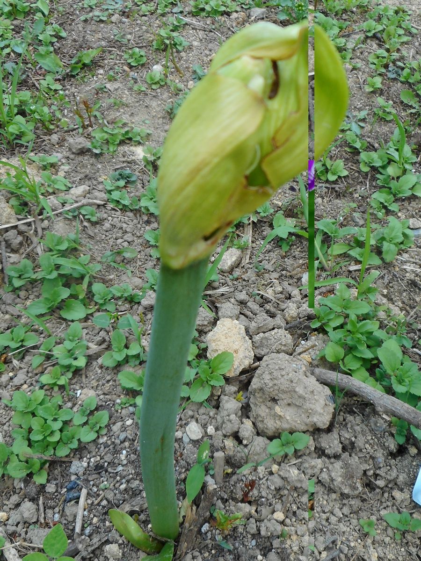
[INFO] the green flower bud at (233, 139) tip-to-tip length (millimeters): 151
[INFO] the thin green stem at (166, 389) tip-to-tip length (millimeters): 187
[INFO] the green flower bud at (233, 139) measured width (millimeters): 74
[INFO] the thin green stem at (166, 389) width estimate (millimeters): 26
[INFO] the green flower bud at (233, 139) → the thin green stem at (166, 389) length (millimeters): 206
